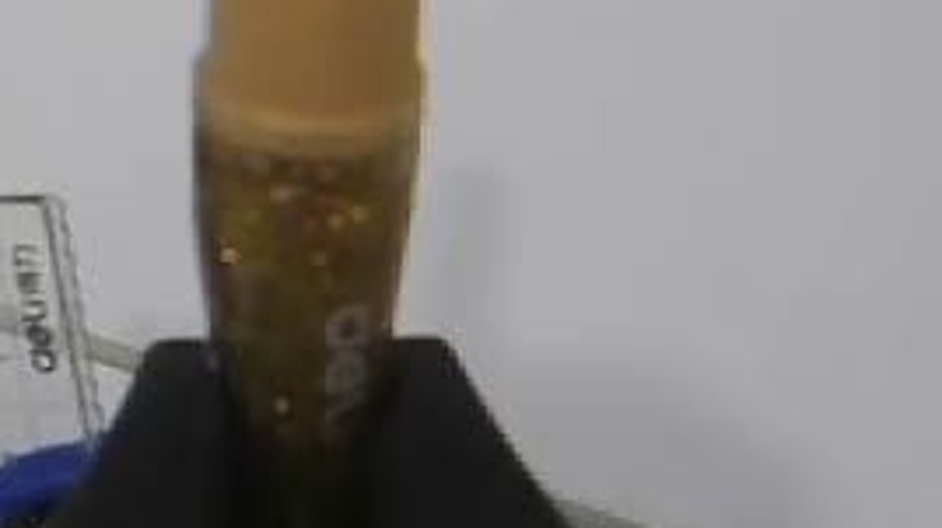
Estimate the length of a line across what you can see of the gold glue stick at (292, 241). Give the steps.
True size ≈ 1.2 cm
Opposite edges: (202, 238), (405, 245)
Apparent size = √((405 − 202)² + (245 − 238)²) = 203 px
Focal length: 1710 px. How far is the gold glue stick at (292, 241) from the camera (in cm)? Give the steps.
Distance = focal length × true size / apparent size = 1710 × 1.2 / 203 = 10.1 cm
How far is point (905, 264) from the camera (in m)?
0.324
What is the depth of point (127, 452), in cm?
9.9
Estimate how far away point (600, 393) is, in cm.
30.6
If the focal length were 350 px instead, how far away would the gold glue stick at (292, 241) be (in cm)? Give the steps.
Distance = focal length × true size / apparent size = 350 × 1.2 / 203 = 2.1 cm
